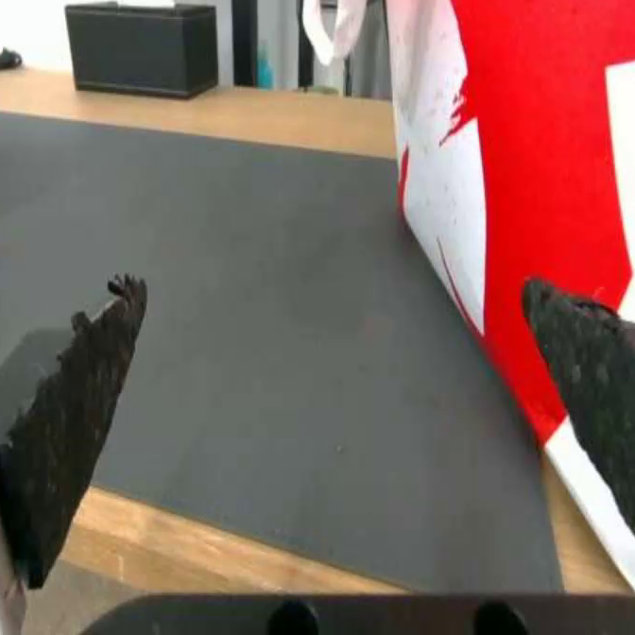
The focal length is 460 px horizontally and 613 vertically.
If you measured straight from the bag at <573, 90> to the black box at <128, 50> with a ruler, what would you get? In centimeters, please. 70.2
